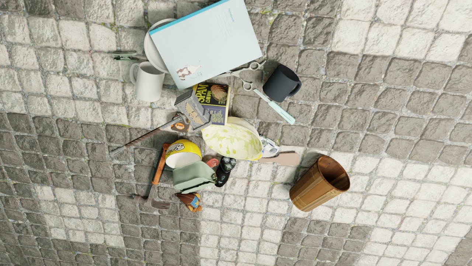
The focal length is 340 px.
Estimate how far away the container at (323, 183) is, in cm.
111.6
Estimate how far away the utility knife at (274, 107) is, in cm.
101.7
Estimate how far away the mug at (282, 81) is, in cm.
94.9
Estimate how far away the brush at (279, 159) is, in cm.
113.1
